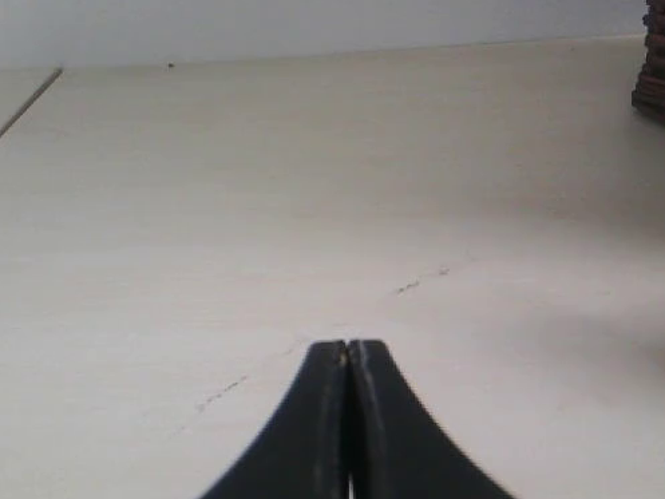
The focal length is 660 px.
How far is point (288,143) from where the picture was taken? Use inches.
21
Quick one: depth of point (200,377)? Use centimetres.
34
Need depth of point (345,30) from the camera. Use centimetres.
64
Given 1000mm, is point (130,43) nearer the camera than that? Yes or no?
yes
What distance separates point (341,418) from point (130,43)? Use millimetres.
649
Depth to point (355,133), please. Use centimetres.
53
